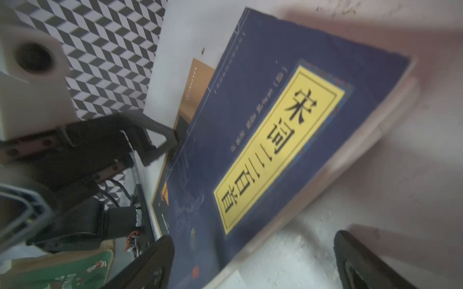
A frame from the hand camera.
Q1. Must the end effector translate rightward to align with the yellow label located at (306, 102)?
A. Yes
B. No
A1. A. Yes

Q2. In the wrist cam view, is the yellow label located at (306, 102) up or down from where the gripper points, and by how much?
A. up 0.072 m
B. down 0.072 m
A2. A. up 0.072 m

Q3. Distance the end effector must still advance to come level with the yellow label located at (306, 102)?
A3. 0.015 m

